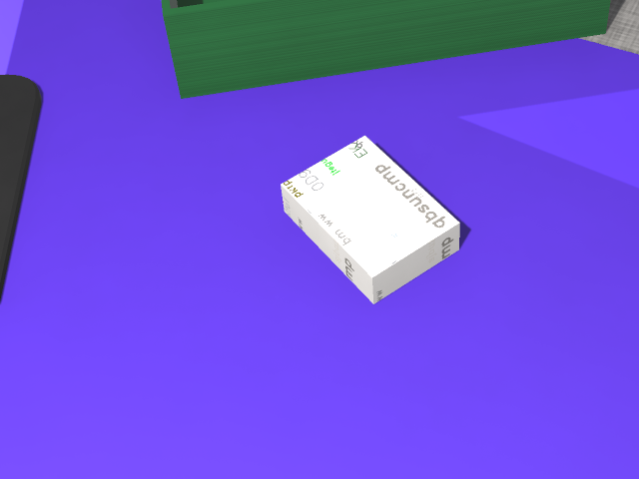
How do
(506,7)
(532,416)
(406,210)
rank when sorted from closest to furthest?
(532,416) < (406,210) < (506,7)

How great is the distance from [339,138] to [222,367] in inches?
7.51

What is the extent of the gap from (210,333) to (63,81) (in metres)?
0.251

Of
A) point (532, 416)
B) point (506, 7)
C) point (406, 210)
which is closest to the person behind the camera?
point (532, 416)

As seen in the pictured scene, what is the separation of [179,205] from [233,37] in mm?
119

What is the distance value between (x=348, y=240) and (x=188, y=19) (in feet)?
0.624

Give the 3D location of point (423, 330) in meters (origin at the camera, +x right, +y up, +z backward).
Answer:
(0.061, -0.053, -0.712)

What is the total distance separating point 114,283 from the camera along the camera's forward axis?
0.749 meters

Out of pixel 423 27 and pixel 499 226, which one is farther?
pixel 423 27

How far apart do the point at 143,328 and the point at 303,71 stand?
0.740 ft

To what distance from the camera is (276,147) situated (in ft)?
2.664

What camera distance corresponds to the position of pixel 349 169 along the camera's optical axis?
0.758 meters

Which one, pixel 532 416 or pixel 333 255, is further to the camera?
pixel 333 255

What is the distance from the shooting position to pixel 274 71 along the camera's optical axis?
33.06 inches

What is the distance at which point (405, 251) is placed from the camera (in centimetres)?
71.4

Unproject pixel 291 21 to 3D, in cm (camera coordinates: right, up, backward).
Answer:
(-1.9, 14.4, -80.8)

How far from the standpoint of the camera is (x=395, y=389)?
2.256 ft

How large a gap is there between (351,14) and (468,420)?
291 mm

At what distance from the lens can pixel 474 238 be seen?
2.468 feet

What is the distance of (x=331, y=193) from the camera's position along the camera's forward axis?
2.449 feet

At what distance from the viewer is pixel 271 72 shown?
0.840 m

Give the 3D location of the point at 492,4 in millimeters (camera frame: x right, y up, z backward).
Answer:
(116, 158, -823)

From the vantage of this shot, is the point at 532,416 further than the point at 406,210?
No
